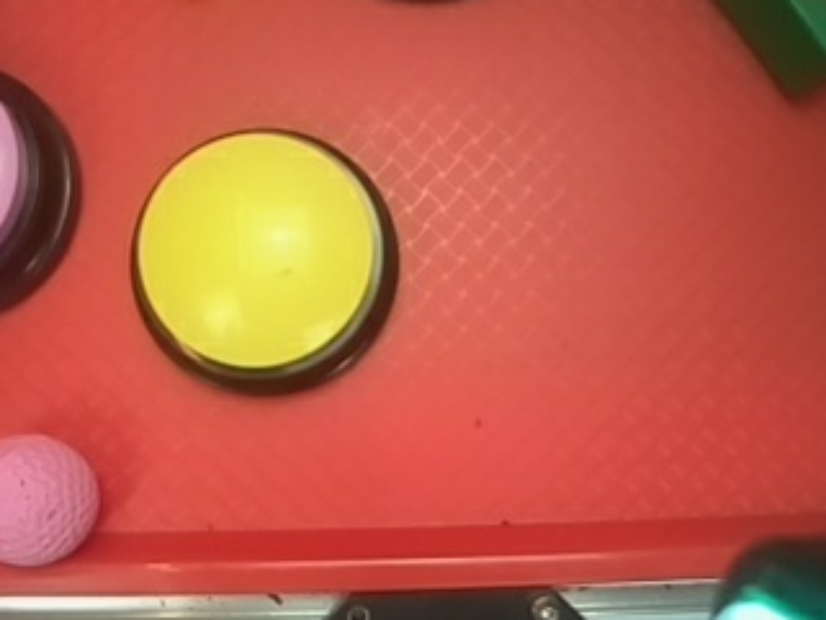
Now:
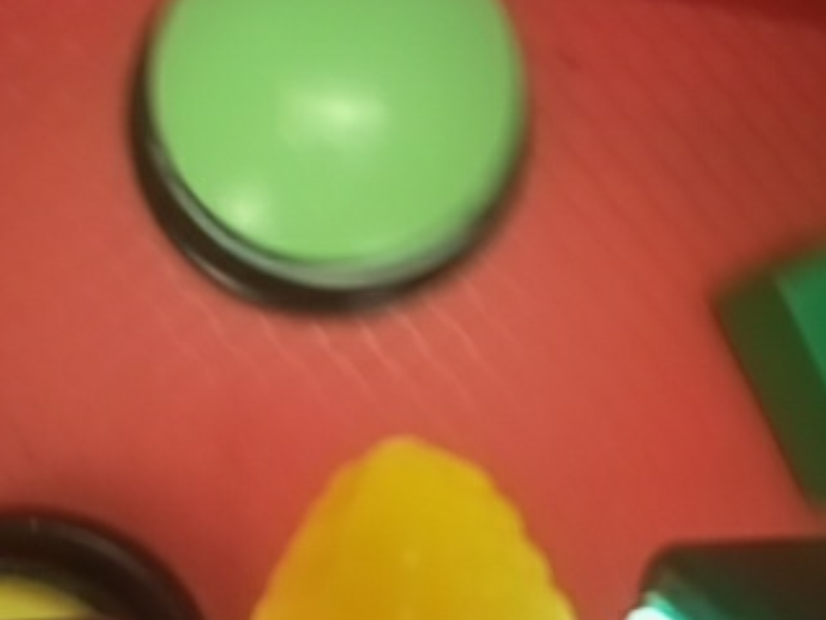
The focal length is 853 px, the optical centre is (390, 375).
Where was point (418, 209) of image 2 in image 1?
out of view
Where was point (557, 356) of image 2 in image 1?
[592, 14]
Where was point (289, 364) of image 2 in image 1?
[416, 34]
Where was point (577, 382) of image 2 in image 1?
[608, 29]
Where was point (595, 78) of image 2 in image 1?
out of view
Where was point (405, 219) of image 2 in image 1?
out of view
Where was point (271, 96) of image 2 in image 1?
out of view
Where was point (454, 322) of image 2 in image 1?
out of view
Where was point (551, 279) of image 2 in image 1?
out of view
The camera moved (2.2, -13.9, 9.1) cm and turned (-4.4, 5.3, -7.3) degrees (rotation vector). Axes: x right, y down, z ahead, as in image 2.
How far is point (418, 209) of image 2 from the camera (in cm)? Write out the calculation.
Same point in image 1: out of view, so can't triangulate
Estimated depth ≈ 16.2 cm
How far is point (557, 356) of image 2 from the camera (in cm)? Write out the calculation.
Same point in image 1: (592, 14)
Lens distortion: small
Without the rotation = (592, 14) rotated by (4.4, -5.3, 7.3) degrees = (565, -33)
Parallax in y = -33 - 356 = -389 px
Pixels from centre = -33 - 375 = -408 px
Depth = (focal length · move down - pixels from centre · move ahead) / parallax = (853 · (-13.9) - (-408) · 9.1) / (-389) = (-11856.7 - (-3712.8)) / (-389) = -8143.9 / (-389) = 20.9 cm
